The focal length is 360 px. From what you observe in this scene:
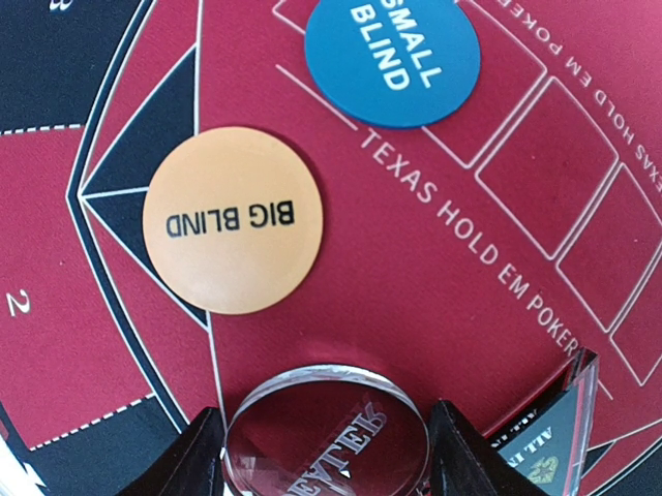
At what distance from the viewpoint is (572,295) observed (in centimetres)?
9.0

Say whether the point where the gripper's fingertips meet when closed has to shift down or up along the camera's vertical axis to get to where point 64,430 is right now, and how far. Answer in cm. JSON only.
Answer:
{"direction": "down", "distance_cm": 2.0}

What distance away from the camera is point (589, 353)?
0.090 metres

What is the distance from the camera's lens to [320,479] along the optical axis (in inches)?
3.19

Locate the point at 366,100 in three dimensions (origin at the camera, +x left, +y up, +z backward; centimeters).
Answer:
(-1.1, 3.7, -8.6)

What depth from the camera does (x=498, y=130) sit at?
8.8 centimetres

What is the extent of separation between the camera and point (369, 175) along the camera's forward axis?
0.296 ft

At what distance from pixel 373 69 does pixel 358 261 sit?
5.1cm

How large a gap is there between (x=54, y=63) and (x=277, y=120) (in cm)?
9.0

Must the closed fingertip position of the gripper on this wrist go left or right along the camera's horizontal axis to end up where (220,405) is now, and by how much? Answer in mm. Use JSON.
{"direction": "left", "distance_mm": 31}

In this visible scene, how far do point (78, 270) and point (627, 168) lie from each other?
0.598 ft

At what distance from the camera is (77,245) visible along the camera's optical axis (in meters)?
0.095

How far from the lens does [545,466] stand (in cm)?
8.8

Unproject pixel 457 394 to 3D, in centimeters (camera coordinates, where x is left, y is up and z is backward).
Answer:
(-4.0, -4.4, -9.3)

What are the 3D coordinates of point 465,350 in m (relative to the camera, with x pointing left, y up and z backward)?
(-0.041, -0.030, -0.092)

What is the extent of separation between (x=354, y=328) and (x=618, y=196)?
3.75 inches

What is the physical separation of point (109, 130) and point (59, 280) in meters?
0.052

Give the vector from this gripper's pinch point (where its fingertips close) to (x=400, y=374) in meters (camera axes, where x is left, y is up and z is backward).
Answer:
(-0.021, 0.016, 0.000)

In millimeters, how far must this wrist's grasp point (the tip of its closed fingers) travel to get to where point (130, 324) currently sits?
65

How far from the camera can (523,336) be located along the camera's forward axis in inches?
3.61

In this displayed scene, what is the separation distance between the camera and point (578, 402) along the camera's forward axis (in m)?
0.087

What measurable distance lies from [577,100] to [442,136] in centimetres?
5.1
